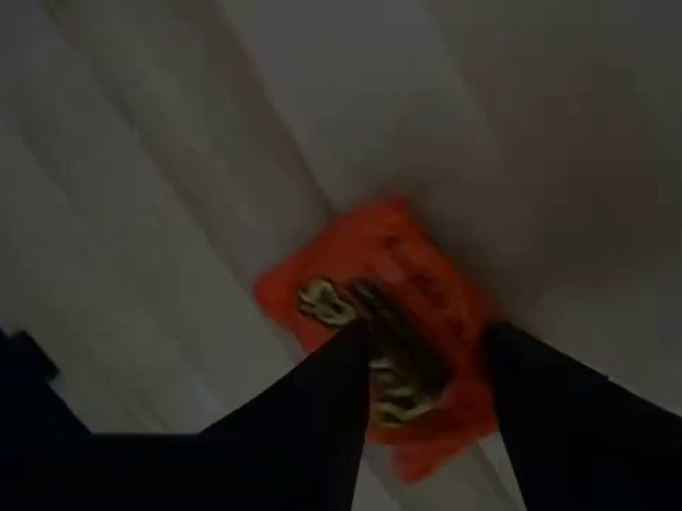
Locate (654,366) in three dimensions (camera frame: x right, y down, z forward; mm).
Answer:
(76, 27, 103)

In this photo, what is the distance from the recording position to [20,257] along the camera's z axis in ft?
0.651

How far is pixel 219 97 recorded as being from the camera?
123 mm

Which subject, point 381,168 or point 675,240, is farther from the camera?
point 381,168

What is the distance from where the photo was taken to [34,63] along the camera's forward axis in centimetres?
14.6

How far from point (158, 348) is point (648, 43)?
18.3cm

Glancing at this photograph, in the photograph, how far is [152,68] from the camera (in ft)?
0.421

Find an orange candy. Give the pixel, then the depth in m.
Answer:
(385,284), 0.106 m

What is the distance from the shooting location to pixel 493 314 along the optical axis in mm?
105

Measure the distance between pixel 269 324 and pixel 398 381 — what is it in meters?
0.060

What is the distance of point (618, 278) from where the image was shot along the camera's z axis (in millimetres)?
98

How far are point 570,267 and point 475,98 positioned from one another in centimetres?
4.4

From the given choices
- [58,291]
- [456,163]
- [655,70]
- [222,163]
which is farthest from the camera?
[58,291]

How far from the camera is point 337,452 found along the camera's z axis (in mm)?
67

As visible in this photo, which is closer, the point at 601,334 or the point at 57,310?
the point at 601,334

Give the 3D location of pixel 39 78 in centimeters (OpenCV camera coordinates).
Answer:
(-9.0, -5.3, 14.8)

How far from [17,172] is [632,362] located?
20.4 centimetres

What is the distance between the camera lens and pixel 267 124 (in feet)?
0.395
